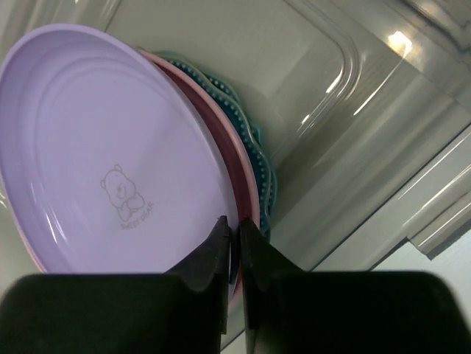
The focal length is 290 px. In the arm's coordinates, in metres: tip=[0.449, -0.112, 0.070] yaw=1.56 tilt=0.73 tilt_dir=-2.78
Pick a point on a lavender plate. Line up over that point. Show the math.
Lavender plate: pixel (116, 182)
Where the gripper would land: (258, 200)
Error right in the image ≈ -0.083 m
Error up in the image ≈ 0.015 m
Image right, in the arm's axes = (cos(yaw), sin(yaw)) = (cos(1.56), sin(1.56)) = (0.011, 1.000)
Image up, in the arm's axes = (-sin(yaw), cos(yaw)) = (-1.000, 0.011)
Move = error right × image right + error up × image up = -0.083 × (0.011, 1.000) + 0.015 × (-1.000, 0.011) = (-0.016, -0.083) m
New position = tip + move = (0.449, -0.112) + (-0.016, -0.083) = (0.433, -0.195) m
Distance to move = √((-0.016)² + (-0.083)²) = 0.085 m
Lined up already (within 0.02 m)? 0.085 ≥ 0.02, so no
